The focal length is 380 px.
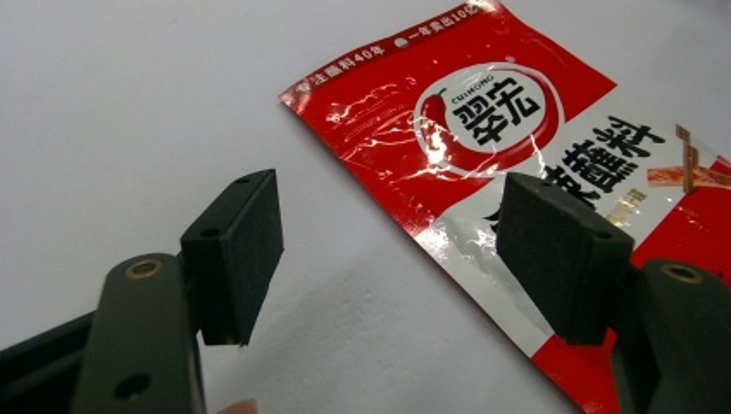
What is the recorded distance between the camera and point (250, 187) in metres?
0.09

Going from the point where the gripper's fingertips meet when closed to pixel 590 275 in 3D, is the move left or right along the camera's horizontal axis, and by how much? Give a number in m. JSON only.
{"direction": "right", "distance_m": 0.041}

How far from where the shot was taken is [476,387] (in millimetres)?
125

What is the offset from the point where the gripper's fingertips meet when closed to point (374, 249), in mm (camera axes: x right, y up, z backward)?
(-1, -21, -43)

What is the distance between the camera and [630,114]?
191 millimetres

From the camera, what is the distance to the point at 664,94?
8.35 inches

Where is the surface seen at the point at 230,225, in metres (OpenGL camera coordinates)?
(-0.028, -0.004, -0.076)

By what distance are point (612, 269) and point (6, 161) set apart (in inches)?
8.89

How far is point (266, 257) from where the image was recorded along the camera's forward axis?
3.77 inches

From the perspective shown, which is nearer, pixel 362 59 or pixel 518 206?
pixel 518 206

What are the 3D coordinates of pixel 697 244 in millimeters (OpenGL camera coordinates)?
(127, -14, -142)

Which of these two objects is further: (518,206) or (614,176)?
(614,176)

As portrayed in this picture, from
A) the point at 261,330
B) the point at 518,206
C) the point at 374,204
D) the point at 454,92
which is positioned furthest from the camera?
the point at 454,92

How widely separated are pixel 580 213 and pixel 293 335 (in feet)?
0.32

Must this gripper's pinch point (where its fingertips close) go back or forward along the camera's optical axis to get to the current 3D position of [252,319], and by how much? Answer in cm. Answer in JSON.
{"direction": "back", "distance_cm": 2.3}

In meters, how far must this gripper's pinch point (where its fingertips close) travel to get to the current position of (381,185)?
0.05

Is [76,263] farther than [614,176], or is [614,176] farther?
[614,176]

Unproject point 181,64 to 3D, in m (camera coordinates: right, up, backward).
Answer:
(-0.099, 0.077, -0.201)

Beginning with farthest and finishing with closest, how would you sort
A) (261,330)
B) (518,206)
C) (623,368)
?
(261,330) > (518,206) > (623,368)

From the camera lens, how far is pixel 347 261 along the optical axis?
0.481ft

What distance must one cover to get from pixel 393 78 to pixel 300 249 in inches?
4.08

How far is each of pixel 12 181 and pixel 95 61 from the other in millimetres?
80

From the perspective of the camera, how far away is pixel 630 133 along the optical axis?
7.13 inches

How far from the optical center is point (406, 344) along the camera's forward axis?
131 millimetres

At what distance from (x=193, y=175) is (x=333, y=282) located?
7.9cm

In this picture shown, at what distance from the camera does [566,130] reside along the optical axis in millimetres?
182
